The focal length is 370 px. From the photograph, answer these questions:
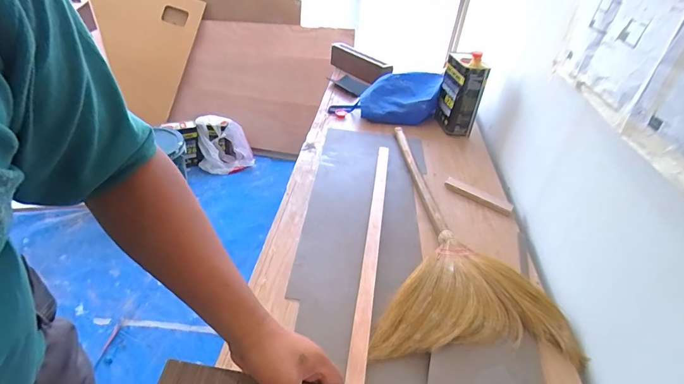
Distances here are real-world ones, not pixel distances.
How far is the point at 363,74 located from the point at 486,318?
1274 millimetres

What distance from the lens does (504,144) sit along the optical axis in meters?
1.32

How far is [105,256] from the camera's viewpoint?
5.009 ft

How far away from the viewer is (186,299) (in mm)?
392

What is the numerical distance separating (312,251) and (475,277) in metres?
0.35

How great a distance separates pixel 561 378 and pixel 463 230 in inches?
15.24

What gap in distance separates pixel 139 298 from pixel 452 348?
124.5 cm

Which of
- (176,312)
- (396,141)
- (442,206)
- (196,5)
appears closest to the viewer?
(442,206)

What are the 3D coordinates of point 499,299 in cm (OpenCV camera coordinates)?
(30.2, 20.6, 70.7)

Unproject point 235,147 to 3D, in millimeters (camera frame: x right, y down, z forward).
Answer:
(-607, -254, 2093)

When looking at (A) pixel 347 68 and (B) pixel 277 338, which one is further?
(A) pixel 347 68

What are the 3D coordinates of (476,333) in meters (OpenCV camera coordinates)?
(0.239, 0.251, 0.651)

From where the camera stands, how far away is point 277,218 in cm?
89.1

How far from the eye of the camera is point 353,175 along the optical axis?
1.06 metres

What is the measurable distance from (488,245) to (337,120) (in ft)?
2.35

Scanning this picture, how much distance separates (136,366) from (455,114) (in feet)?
4.48

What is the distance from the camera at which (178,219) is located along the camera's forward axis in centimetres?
38.4

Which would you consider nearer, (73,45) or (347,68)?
(73,45)

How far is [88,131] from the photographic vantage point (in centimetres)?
28.2

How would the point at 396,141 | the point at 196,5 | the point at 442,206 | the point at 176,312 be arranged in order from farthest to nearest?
the point at 196,5 > the point at 176,312 > the point at 396,141 > the point at 442,206

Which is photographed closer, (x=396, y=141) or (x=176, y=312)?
(x=396, y=141)

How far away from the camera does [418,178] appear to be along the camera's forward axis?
104.4cm

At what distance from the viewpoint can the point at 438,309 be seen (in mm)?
667
